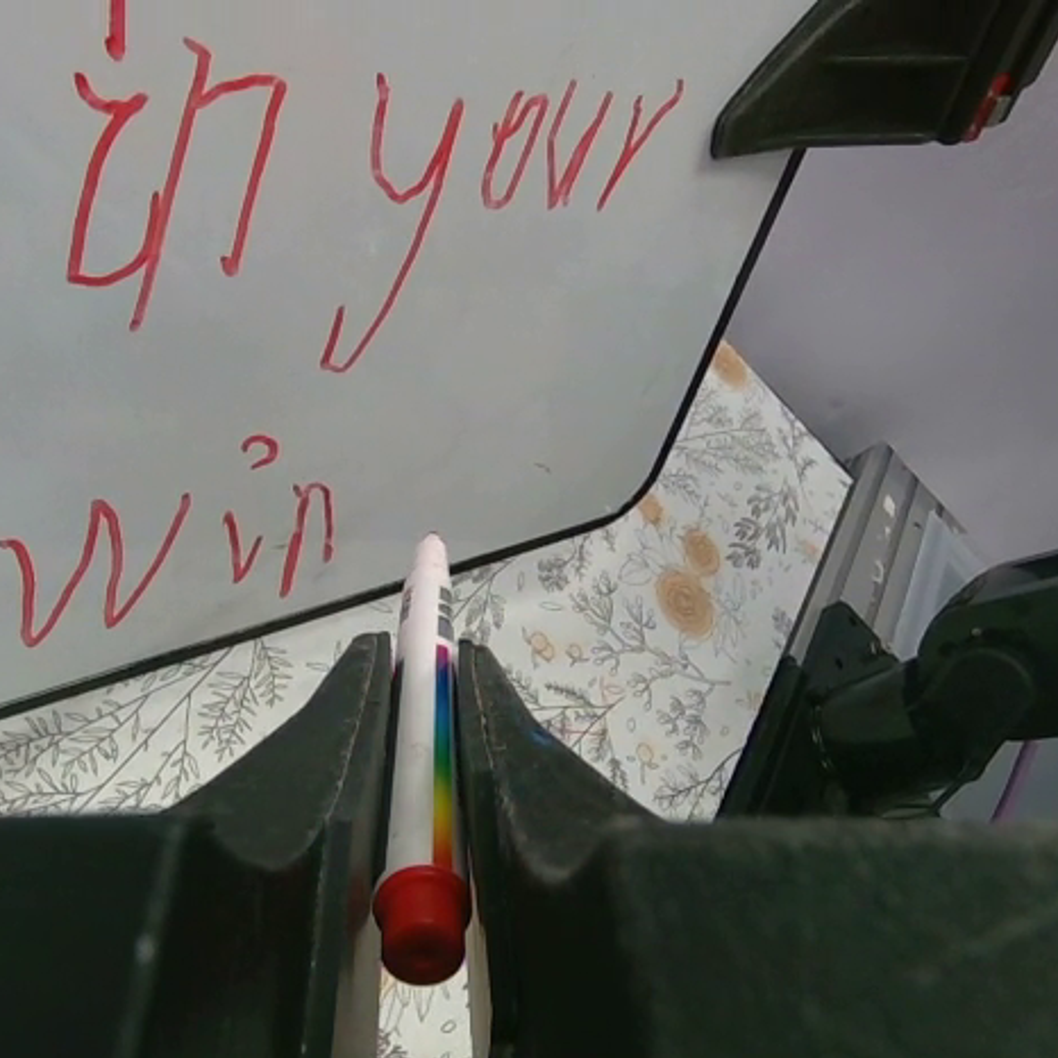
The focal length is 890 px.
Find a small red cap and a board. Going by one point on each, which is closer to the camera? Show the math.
Small red cap: at (423, 907), depth ~ 8.8 cm
Board: at (141, 312), depth ~ 19.1 cm
Depths: 8.8 < 19.1
Closer: small red cap
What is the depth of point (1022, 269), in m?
0.556
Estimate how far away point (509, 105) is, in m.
0.211
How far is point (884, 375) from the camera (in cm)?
64.2
